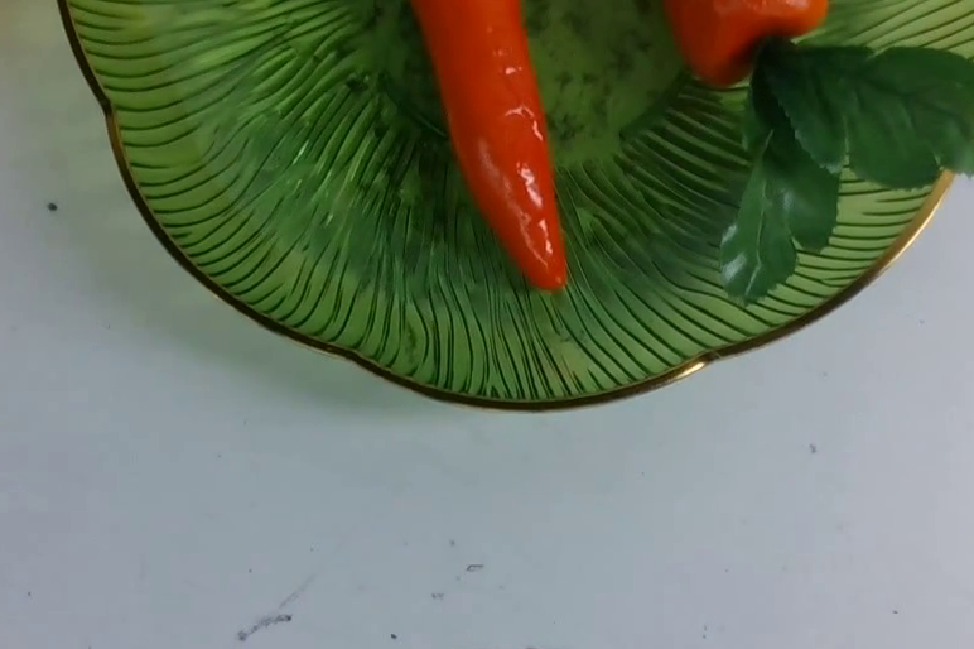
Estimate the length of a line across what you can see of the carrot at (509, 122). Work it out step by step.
Actual span ≈ 2.6 cm
Edges: (449, 134), (543, 116)
Span in the image = √((543 − 449)² + (134 − 116)²) = 96 px
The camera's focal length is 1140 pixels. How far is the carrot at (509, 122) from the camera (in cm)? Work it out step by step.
Distance = focal length × actual span / span in the image = 1140 × 2.6 / 96 = 30.9 cm
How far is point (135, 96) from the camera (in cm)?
31.6
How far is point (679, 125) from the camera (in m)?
0.33
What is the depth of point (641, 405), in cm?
33.1
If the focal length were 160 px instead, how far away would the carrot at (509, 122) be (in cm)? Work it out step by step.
Distance = focal length × actual span / span in the image = 160 × 2.6 / 96 = 4.3 cm
